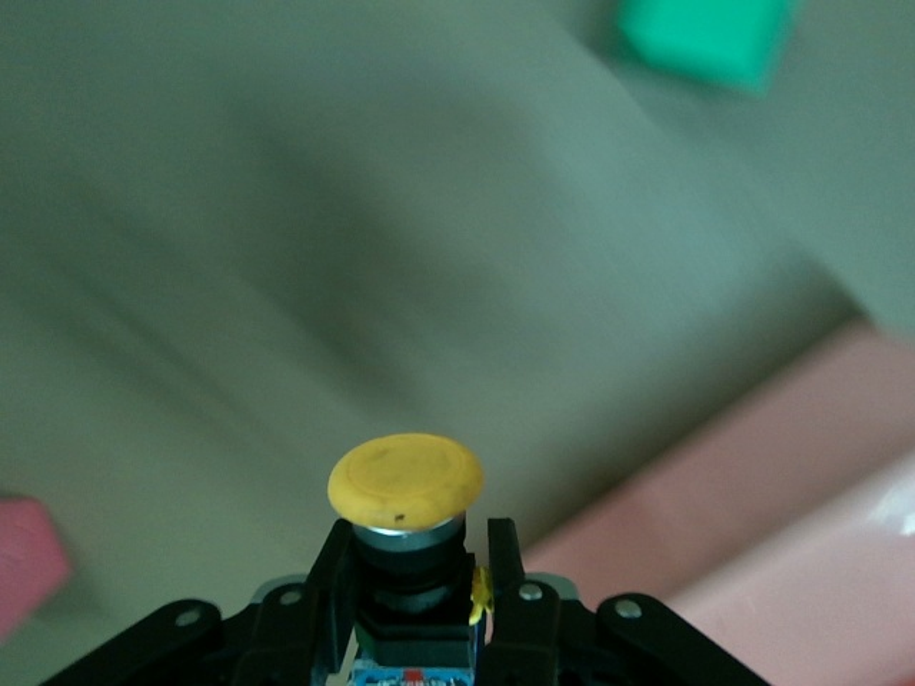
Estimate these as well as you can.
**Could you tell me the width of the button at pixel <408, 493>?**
Roughly 3.9 cm

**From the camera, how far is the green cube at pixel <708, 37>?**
Roughly 19.3 cm

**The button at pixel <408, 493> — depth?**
Roughly 13.4 cm

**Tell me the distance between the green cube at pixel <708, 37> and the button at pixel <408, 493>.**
Roughly 18.5 cm

